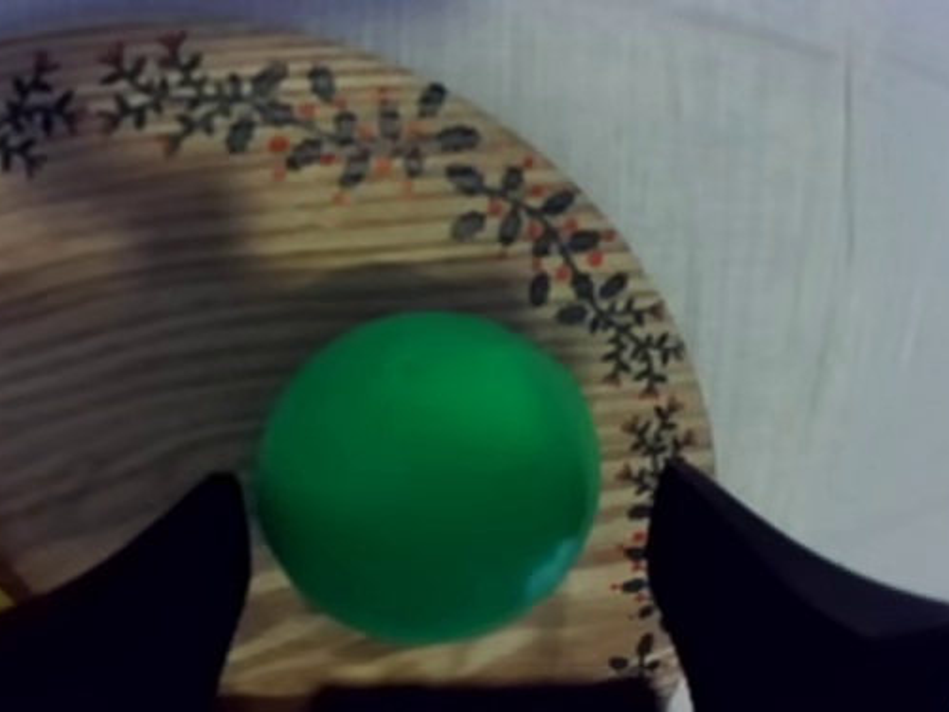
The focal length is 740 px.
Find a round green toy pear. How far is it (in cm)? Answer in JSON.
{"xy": [430, 462], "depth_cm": 12.9}
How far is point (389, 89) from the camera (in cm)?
15.5
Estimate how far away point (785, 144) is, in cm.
20.6
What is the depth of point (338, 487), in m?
0.13
